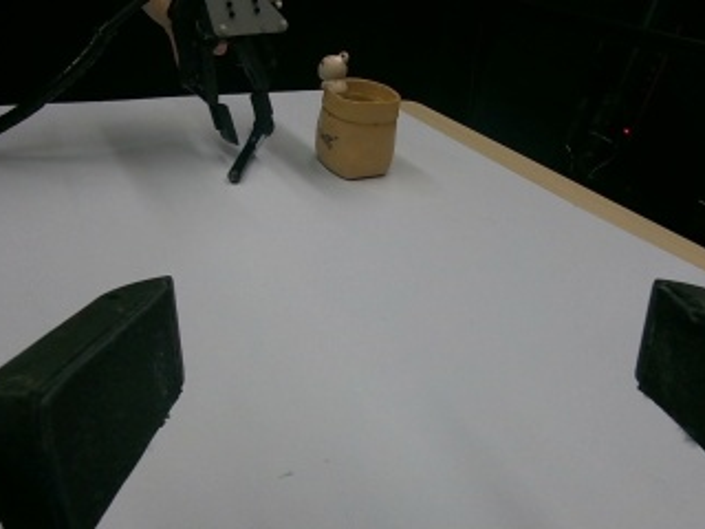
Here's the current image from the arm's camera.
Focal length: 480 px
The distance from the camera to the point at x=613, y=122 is 190.5 centimeters.
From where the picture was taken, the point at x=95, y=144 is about 47.4 centimeters away.
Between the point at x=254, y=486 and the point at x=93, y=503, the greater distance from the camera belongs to the point at x=254, y=486.
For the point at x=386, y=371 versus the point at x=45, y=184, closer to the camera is the point at x=386, y=371.
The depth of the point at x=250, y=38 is 43.3 centimeters.
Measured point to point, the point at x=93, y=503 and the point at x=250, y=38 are 44.0 centimeters apart.
